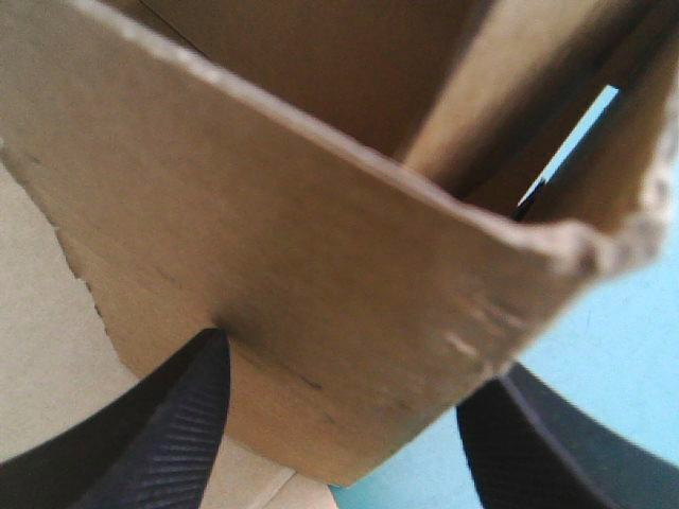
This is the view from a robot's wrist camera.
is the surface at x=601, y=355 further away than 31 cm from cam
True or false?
false
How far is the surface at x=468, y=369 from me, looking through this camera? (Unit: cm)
Depth: 8.5 cm.
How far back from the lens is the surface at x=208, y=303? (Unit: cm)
Depth: 11.7 cm.
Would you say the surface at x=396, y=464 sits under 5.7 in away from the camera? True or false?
false
